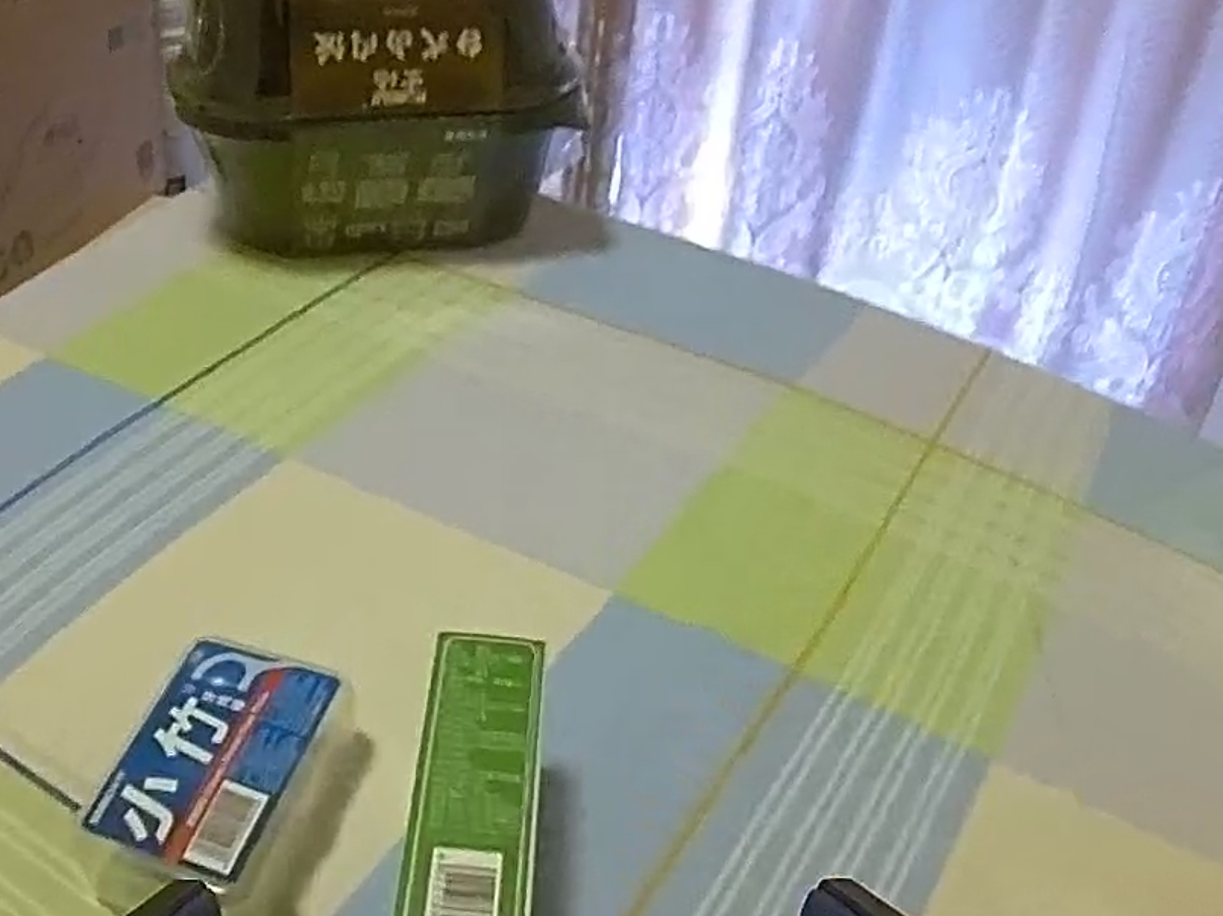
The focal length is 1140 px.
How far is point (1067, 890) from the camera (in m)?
0.323
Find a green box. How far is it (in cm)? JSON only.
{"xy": [463, 912], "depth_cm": 25.0}
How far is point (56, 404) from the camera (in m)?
0.472
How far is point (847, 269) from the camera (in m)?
1.446
